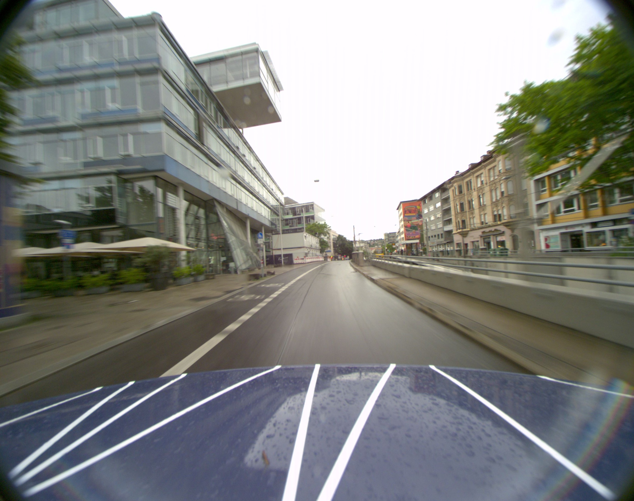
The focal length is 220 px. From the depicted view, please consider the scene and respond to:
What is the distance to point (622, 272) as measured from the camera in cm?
924

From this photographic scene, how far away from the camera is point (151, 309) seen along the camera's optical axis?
761 centimetres

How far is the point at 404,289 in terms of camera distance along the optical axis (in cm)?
812

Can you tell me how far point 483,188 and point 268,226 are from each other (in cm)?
4063

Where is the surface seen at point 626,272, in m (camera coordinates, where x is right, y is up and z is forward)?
(12.66, -0.80, 9.13)

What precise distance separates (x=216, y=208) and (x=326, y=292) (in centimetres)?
2193

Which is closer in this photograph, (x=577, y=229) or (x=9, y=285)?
(x=9, y=285)

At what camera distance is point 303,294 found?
9.09 m

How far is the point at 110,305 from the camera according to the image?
29.4 ft

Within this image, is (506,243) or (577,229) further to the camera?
(506,243)

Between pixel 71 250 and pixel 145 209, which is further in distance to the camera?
pixel 145 209

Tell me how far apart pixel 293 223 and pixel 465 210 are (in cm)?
4705

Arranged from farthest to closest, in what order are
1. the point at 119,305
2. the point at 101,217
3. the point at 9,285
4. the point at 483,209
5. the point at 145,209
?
1. the point at 483,209
2. the point at 145,209
3. the point at 101,217
4. the point at 119,305
5. the point at 9,285

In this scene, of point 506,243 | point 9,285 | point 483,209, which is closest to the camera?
point 9,285

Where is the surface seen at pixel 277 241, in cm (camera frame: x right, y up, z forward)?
(-754, 221, 4121)

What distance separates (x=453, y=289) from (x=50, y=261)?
88.2ft

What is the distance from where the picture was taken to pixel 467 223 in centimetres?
4558

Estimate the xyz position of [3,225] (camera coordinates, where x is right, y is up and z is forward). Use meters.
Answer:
(-7.79, 0.68, 5.50)

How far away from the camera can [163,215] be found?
1996 centimetres

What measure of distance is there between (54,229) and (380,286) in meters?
22.6

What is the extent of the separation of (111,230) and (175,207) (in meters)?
4.75

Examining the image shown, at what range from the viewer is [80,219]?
1576cm

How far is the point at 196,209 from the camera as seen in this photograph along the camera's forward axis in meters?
23.4
